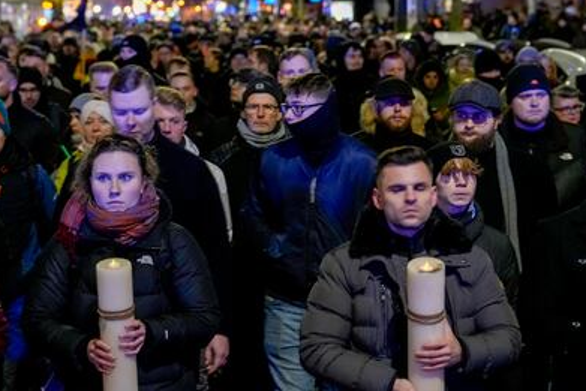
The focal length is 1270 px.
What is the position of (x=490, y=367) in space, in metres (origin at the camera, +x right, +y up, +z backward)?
(0.64, -0.56, -4.14)

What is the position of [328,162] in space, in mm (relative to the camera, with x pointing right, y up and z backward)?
(169, 155, -5985)

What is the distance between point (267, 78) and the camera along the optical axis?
8.21 metres

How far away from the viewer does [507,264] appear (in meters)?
5.50

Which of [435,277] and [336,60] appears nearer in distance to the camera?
[435,277]

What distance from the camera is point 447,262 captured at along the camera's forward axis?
4248 millimetres

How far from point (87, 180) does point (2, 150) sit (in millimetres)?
2025

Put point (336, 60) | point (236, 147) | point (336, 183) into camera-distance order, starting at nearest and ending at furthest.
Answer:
1. point (336, 183)
2. point (236, 147)
3. point (336, 60)

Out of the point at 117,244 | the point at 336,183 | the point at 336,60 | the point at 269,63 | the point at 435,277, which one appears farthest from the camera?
the point at 336,60

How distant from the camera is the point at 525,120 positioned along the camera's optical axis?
7528mm

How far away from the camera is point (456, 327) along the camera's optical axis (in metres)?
4.23

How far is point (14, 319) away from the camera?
641 centimetres

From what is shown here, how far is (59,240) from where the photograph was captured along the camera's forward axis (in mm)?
4740

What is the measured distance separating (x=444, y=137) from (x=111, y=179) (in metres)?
5.28

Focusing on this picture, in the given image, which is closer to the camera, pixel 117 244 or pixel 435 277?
pixel 435 277

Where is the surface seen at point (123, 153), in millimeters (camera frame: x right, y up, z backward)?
(-639, 158, -4785)

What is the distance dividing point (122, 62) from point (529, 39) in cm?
1485

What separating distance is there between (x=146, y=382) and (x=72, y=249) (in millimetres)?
563

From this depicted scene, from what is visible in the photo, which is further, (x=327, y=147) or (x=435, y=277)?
(x=327, y=147)

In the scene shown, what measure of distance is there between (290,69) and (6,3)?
53.2m

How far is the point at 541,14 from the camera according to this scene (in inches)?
1182

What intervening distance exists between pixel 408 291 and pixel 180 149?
9.05ft

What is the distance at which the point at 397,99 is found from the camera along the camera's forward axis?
8109 millimetres
